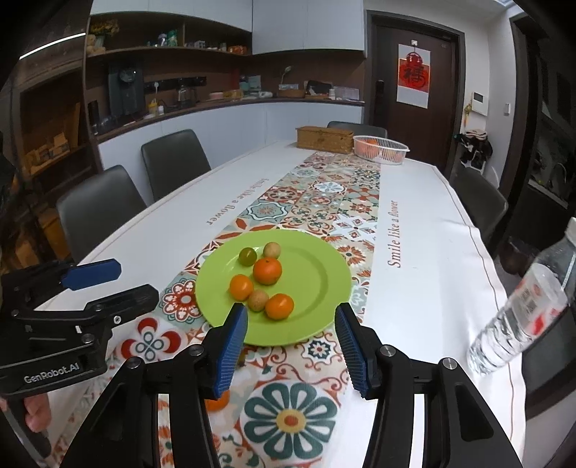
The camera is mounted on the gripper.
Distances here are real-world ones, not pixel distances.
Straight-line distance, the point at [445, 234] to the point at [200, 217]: 57 centimetres.
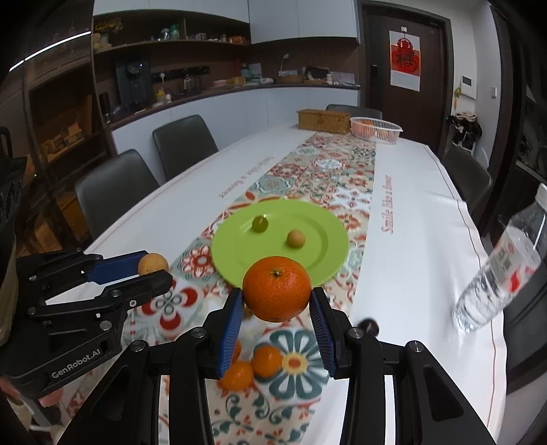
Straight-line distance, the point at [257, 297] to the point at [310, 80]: 215 centimetres.
